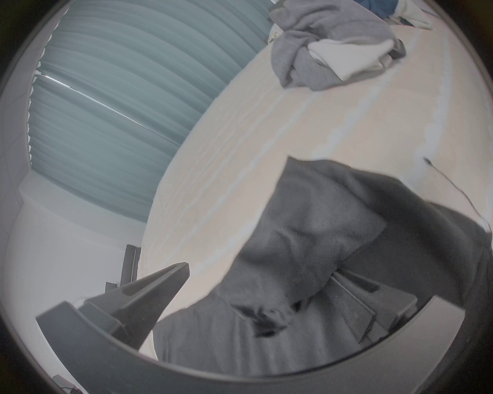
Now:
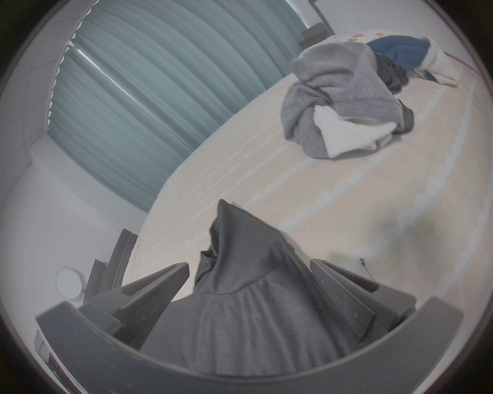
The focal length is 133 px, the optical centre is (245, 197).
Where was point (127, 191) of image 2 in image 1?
[122, 206]
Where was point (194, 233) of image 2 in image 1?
[199, 214]
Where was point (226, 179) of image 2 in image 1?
[224, 147]
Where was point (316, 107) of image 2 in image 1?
[310, 44]
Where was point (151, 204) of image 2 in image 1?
[148, 211]
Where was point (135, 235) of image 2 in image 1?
[140, 248]
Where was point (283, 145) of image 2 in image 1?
[281, 93]
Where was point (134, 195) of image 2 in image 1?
[130, 208]
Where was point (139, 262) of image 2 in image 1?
[147, 270]
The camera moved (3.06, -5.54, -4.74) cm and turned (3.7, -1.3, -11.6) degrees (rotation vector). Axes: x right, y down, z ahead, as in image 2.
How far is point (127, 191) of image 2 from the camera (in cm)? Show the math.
Same point in image 1: (122, 206)
Lens distortion: too large to triangulate
Estimated depth ≈ 173.9 cm
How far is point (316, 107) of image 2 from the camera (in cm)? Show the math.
Same point in image 1: (310, 44)
Lens distortion: too large to triangulate
Estimated depth ≈ 17.4 cm
